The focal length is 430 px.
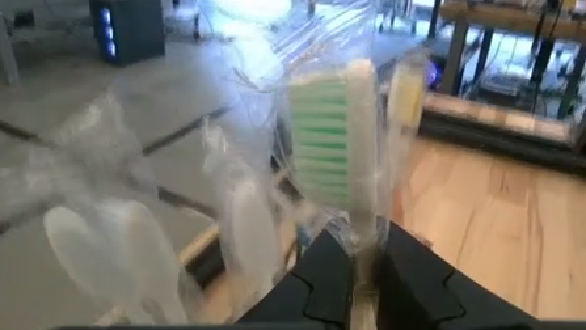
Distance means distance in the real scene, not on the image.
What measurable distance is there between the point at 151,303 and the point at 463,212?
0.39 m

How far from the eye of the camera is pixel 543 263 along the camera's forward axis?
15.13 inches

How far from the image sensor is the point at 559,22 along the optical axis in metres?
1.48

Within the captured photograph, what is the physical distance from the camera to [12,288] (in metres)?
1.47

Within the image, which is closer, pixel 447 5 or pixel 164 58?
pixel 447 5

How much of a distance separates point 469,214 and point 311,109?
0.41 meters

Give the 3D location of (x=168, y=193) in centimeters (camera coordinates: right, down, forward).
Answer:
(-56.2, 12.7, 197.5)

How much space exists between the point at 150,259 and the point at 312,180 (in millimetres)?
64

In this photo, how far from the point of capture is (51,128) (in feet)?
8.15

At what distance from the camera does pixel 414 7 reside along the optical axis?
431.3 cm

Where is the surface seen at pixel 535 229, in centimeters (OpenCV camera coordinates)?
(25.5, 6.8, 42.9)

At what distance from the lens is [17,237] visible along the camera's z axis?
168.9 cm

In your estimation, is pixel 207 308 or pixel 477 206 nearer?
pixel 207 308

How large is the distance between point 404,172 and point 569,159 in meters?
0.23

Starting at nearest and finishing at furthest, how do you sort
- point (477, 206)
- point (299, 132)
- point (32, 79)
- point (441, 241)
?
point (299, 132) < point (441, 241) < point (477, 206) < point (32, 79)

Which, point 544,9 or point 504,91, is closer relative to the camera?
point 544,9

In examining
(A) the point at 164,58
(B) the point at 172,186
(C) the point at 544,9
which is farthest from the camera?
(A) the point at 164,58

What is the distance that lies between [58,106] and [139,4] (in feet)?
3.82

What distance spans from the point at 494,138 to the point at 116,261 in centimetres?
57.0

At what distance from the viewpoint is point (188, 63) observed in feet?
11.71

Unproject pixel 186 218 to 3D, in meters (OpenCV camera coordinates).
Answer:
(-0.443, 0.223, 1.826)

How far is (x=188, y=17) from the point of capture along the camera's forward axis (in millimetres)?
4529

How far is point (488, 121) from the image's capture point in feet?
2.06
